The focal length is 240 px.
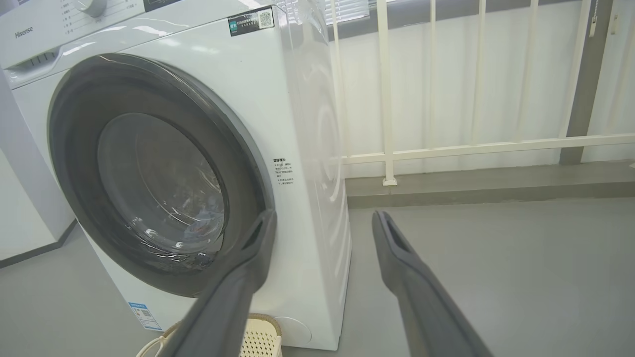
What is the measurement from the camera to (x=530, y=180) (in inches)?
42.51

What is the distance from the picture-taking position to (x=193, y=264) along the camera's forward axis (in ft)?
1.714

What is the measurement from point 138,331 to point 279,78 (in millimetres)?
866

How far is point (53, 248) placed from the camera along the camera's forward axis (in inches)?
55.54

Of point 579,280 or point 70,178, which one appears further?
point 579,280

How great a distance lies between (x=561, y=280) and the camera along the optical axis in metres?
0.664

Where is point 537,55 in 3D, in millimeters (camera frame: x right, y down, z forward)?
(938, -605, 982)

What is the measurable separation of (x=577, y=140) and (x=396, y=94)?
2.639 ft

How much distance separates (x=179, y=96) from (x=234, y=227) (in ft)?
0.747

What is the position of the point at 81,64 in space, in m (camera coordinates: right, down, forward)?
(-0.369, -0.210, 0.366)

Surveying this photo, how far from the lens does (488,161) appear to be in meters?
1.250

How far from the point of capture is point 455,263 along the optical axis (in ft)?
2.640

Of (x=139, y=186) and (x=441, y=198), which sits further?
(x=441, y=198)

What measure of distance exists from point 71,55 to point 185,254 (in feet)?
1.376

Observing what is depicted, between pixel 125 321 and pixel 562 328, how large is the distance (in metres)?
1.244

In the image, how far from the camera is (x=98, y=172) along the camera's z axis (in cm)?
49.6

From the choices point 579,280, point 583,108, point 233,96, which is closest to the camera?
point 233,96

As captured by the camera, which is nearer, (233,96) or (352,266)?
(233,96)

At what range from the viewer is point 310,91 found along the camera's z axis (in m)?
0.431

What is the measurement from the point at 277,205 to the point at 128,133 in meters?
0.351

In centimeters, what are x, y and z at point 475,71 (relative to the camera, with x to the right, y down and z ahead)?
(71.5, -56.8, 107.1)

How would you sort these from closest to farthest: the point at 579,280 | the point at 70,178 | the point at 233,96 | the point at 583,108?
the point at 233,96, the point at 70,178, the point at 579,280, the point at 583,108

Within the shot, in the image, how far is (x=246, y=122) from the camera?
0.380 m
